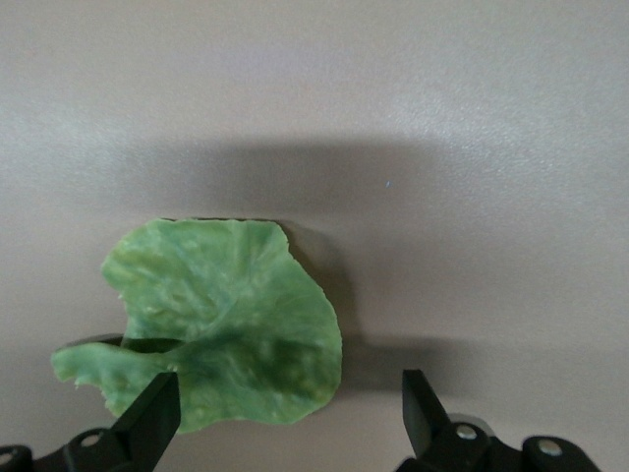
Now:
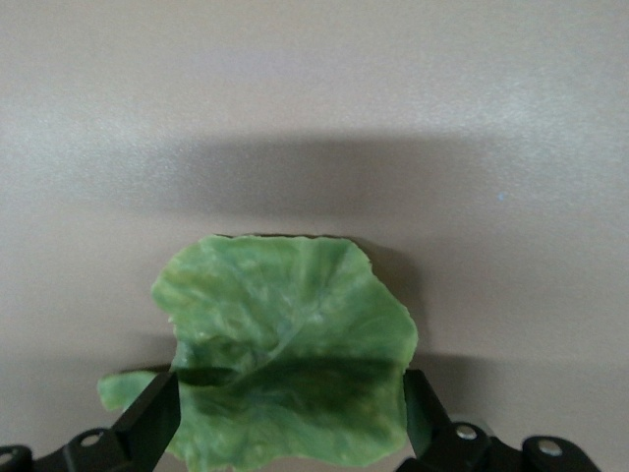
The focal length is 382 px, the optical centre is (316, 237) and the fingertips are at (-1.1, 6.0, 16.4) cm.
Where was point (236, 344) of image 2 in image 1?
[180, 317]
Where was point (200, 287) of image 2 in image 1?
[147, 266]
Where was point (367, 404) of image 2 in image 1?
[295, 370]
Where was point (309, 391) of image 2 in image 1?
[244, 358]
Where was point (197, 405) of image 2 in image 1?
[142, 370]
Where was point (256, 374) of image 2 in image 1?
[197, 342]
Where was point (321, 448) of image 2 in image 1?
[255, 409]
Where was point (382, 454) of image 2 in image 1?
[307, 412]
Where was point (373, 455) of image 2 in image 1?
[299, 413]
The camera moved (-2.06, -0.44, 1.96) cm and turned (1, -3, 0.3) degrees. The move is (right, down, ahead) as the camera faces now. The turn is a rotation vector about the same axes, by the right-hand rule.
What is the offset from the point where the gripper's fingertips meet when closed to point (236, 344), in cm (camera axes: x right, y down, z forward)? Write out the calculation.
Match in image 1: (180, 317)
Lens distortion: small
Corrected for the turn = (180, 317) rotated by (-1, 3, -0.3) degrees = (202, 323)
Shift in x = 202 - 236 = -34 px
Pixels from centre = 202 - 316 = -114 px
Depth = (focal length · move right - pixels from centre · move ahead) / shift = (382 · (-2.06) - (-114) · 1.96) / (-34) = (-786.92 - (-223.44)) / (-34) = -563.48 / (-34) = 16.6 cm
Right of the camera = (x - centre x) · depth / focal length = (236 - 316) · 16.6 / 382 = -3.5 cm
Down from the camera = (y - centre y) · depth / focal length = (344 - 237) · 16.6 / 382 = 4.6 cm
Offset = (right, down, depth) - fingertips = (-3.5, 4.6, 16.6) - (-1.1, 6.0, 16.4) = (-2.4, -1.4, 0.2) cm
Would closing now pinch that exact spot? maybe
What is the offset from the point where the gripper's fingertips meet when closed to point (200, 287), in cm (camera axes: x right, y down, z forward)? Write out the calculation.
Match in image 1: (147, 266)
Lens distortion: small
Corrected for the turn = (147, 266) rotated by (-1, 3, -0.3) degrees = (170, 273)
Shift in x = 170 - 200 = -30 px
Pixels from centre = 170 - 316 = -146 px
Depth = (focal length · move right - pixels from centre · move ahead) / shift = (382 · (-2.06) - (-146) · 1.96) / (-30) = (-786.92 - (-286.16)) / (-30) = -500.76 / (-30) = 16.7 cm
Right of the camera = (x - centre x) · depth / focal length = (200 - 316) · 16.7 / 382 = -5.1 cm
Down from the camera = (y - centre y) · depth / focal length = (287 - 237) · 16.7 / 382 = 2.2 cm
Offset = (right, down, depth) - fingertips = (-5.1, 2.2, 16.7) - (-1.1, 6.0, 16.4) = (-4.0, -3.8, 0.3) cm
Would closing now pinch that exact spot? no
